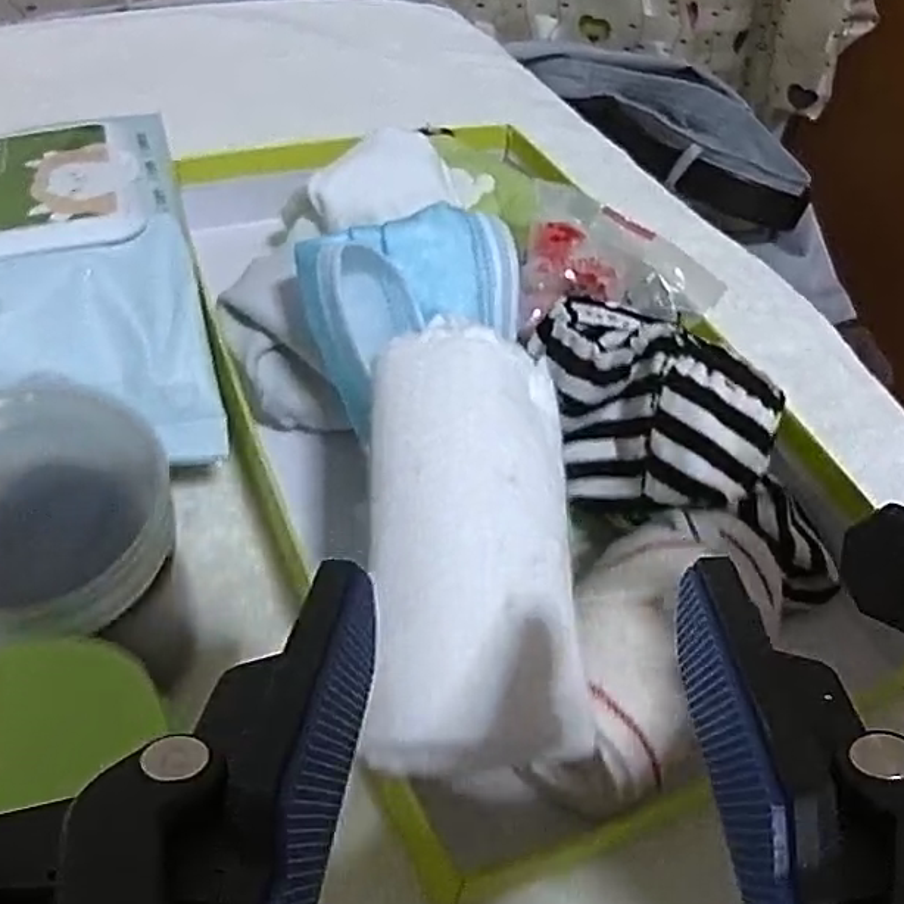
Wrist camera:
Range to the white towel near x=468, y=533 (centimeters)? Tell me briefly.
Seen from the camera, the white towel near x=468, y=533 lies at a depth of 18 centimeters.
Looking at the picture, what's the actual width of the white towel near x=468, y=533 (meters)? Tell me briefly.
The estimated width of the white towel near x=468, y=533 is 0.04 meters.
